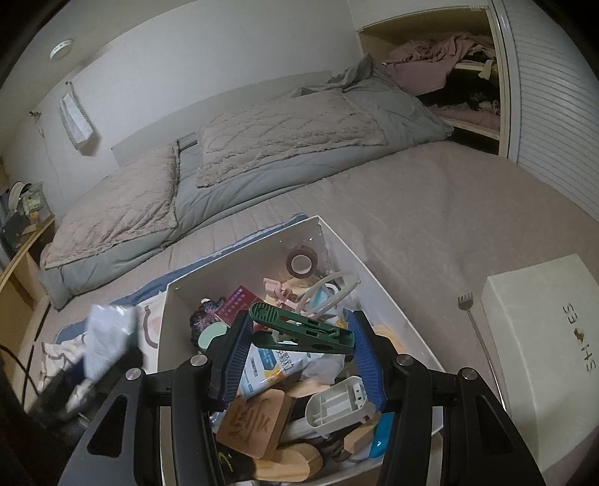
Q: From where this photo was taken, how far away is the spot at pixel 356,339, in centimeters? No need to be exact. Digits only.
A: 10
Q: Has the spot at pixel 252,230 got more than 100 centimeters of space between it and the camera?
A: no
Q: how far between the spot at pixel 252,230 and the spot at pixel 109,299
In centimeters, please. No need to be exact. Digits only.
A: 50
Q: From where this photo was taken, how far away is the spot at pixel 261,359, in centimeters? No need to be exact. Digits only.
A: 22
